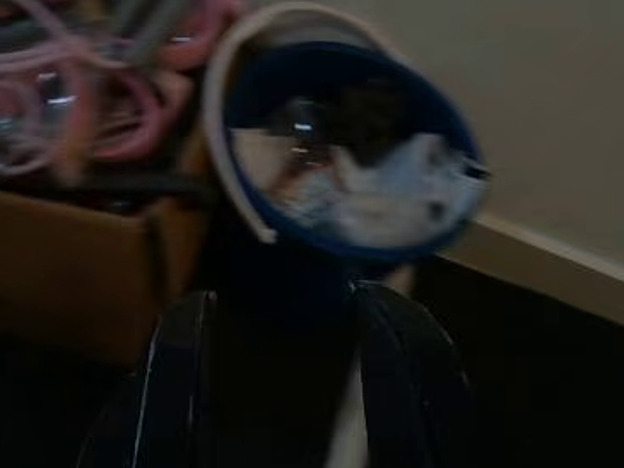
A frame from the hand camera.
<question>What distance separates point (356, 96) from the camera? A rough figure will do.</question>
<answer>773 mm.</answer>
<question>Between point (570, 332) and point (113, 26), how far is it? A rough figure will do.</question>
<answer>718 mm.</answer>
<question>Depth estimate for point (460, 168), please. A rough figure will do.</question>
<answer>746 mm.</answer>
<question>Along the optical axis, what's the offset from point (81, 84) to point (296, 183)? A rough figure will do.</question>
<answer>143 mm.</answer>
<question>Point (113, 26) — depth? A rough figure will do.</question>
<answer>643 mm.</answer>
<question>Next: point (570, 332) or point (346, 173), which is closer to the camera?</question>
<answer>Point (346, 173).</answer>
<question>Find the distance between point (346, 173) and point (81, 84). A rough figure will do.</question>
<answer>298 mm.</answer>
